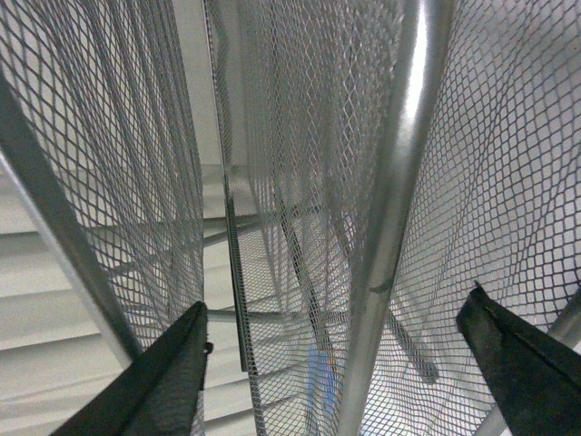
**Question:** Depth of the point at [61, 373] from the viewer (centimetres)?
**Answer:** 50.5 centimetres

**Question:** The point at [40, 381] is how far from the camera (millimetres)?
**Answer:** 497 millimetres

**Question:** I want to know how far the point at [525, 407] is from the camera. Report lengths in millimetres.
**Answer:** 80 millimetres

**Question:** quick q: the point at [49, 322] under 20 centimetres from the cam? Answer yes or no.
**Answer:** No

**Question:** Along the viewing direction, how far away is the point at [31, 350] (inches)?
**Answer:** 18.6 inches

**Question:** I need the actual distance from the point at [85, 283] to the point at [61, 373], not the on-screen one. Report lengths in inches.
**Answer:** 21.9 inches

